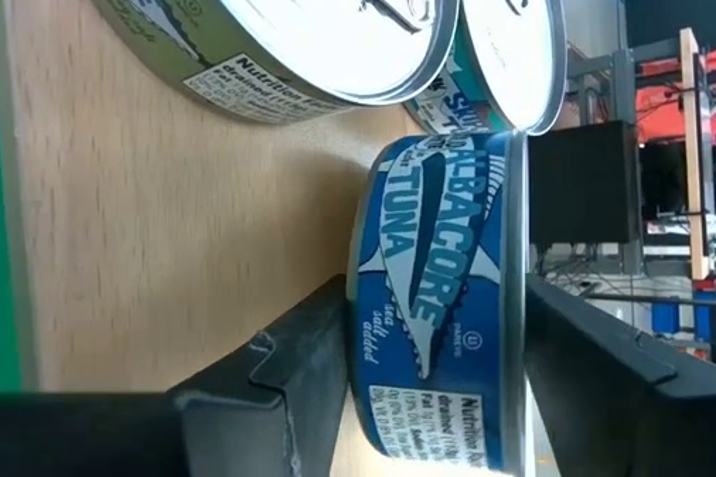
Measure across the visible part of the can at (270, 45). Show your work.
Physical size ≈ 7.3 cm
Opposite edges: (128, 45), (450, 45)
Size in pixels = 450 − 128 = 322 px
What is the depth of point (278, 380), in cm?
6.0
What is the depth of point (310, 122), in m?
0.124
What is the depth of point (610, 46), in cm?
419.2
